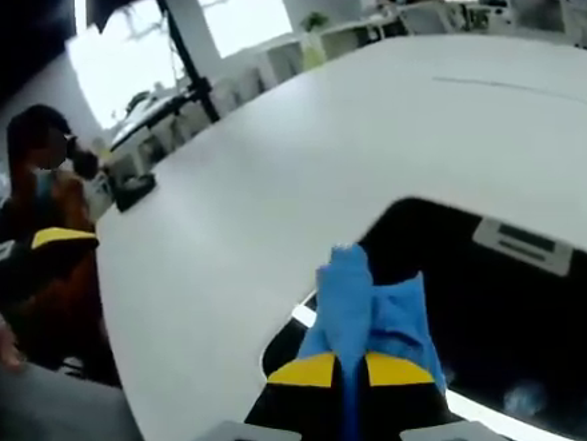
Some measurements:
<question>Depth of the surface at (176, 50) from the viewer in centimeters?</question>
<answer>75.7</answer>
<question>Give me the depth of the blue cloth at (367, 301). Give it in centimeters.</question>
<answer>11.1</answer>
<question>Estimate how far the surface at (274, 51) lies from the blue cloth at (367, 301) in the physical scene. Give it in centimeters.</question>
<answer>461.9</answer>
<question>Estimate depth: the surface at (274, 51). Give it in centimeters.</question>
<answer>386.1</answer>
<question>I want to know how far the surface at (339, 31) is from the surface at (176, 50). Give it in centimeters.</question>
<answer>333.4</answer>
